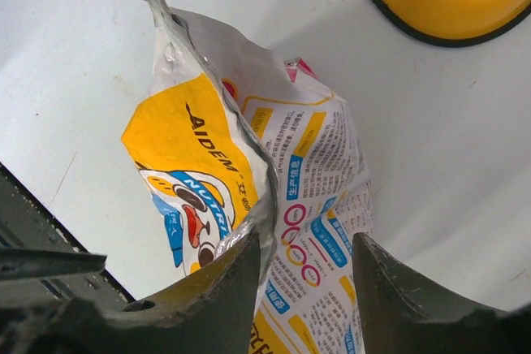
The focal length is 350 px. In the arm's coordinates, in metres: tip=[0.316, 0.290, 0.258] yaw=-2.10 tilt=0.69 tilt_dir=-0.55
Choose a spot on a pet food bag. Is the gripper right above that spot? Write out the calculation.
Pet food bag: at (241, 137)
Where the gripper would land: (303, 193)
Gap right in the image ≈ -0.026 m
Gap up in the image ≈ 0.041 m
Image right, in the arm's axes = (cos(yaw), sin(yaw)) = (cos(-2.10), sin(-2.10)) = (-0.505, -0.863)
Image up, in the arm's axes = (-sin(yaw), cos(yaw)) = (0.863, -0.505)
Move = gap right × image right + gap up × image up = -0.026 × (-0.505, -0.863) + 0.041 × (0.863, -0.505) = (0.049, 0.002) m
Target = tip + move = (0.316, 0.290) + (0.049, 0.002) = (0.365, 0.292) m
Distance to move = √(0.049² + 0.002²) = 0.049 m
Lined up (within 0.02 m)? 0.049 ≥ 0.02, so no
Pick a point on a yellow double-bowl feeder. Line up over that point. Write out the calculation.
Yellow double-bowl feeder: at (452, 23)
Where the gripper would land: (303, 193)
Gap right in the image ≈ 0.153 m
Gap up in the image ≈ 0.147 m
Image right, in the arm's axes = (cos(yaw), sin(yaw)) = (cos(-2.10), sin(-2.10)) = (-0.505, -0.863)
Image up, in the arm's axes = (-sin(yaw), cos(yaw)) = (0.863, -0.505)
Move = gap right × image right + gap up × image up = 0.153 × (-0.505, -0.863) + 0.147 × (0.863, -0.505) = (0.050, -0.206) m
Target = tip + move = (0.316, 0.290) + (0.050, -0.206) = (0.366, 0.084) m
Distance to move = √(0.050² + (-0.206)²) = 0.212 m
Lined up already (within 0.02 m)? 0.212 ≥ 0.02, so no
